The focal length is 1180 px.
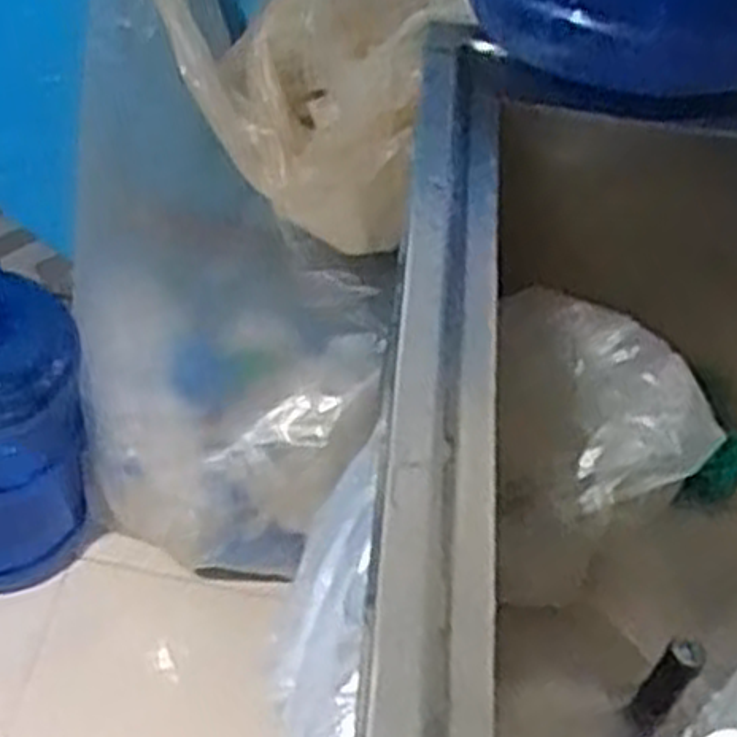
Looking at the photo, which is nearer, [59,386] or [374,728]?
[374,728]

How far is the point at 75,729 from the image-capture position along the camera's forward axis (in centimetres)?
176.7

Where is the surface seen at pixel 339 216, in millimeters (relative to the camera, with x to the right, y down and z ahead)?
(-31, -157, 1217)

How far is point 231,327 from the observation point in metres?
1.372

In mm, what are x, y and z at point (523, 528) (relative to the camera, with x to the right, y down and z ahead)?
(109, 113, 860)

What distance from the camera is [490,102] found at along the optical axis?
0.907m

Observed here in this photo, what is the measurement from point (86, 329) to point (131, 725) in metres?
0.699

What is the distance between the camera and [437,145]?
855 mm

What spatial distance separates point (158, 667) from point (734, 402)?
36.71 inches

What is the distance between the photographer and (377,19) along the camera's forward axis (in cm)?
116.2

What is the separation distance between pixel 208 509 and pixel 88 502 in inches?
6.55

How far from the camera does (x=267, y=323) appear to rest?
136.5 cm

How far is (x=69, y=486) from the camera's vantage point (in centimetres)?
148.9

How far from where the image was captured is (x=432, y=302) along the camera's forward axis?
2.468ft

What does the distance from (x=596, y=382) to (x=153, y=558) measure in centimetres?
88.3

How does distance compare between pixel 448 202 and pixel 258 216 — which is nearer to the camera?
pixel 448 202

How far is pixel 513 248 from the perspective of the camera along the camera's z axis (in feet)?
3.483

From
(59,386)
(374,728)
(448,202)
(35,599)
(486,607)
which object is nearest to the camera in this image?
(374,728)

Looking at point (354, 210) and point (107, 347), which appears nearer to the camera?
point (354, 210)

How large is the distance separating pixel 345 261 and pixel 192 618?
2.102 feet

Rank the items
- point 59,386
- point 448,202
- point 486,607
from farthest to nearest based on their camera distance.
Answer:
point 59,386, point 448,202, point 486,607

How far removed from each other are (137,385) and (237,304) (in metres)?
0.164

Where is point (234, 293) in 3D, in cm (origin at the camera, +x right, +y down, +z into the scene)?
(-15.5, -8.7, 134.6)
